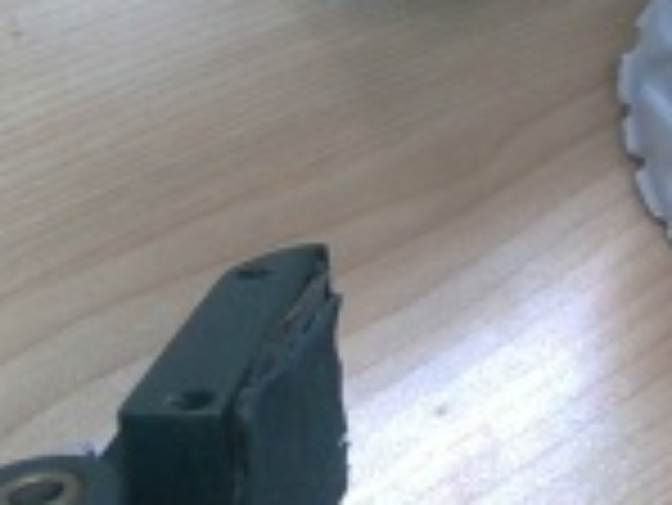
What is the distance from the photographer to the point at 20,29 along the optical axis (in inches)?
10.07

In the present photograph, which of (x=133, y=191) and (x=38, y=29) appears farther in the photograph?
(x=38, y=29)

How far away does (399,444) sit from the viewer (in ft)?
0.657

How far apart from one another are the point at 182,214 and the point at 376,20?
0.075 metres

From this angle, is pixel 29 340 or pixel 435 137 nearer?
pixel 29 340

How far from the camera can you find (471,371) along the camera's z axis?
0.685ft

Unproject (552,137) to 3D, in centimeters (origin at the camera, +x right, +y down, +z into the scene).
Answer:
(5.4, -2.9, 24.2)

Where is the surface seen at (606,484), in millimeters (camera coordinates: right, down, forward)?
(56, 48, 195)

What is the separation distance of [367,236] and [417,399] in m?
0.041

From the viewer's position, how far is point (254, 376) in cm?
8.5

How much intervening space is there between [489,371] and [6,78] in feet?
0.433

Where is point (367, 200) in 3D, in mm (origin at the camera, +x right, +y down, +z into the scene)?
(8, -12, 232)

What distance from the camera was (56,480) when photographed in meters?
0.080

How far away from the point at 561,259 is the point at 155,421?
159 millimetres

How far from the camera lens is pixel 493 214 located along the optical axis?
0.230 meters

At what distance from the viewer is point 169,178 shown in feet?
0.768

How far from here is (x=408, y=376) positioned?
0.683ft

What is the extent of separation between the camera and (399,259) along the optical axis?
22.3cm

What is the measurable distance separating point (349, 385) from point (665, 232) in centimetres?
8.5

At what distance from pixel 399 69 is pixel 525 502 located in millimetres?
115
